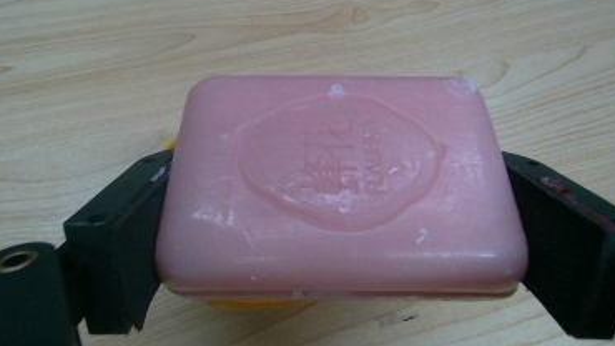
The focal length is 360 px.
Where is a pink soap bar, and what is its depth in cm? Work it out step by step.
Position in the image: (339, 193)
Opposite edges: (168, 187), (509, 187)
Size in pixels = 509 - 168 = 341 px
Real size ~ 7.5 cm
Depth = focal length * real size / size in pixels = 360 * 7.5 / 341 = 7.9 cm
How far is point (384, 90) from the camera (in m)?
0.09
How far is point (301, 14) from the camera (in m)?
0.23
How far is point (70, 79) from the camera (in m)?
0.19
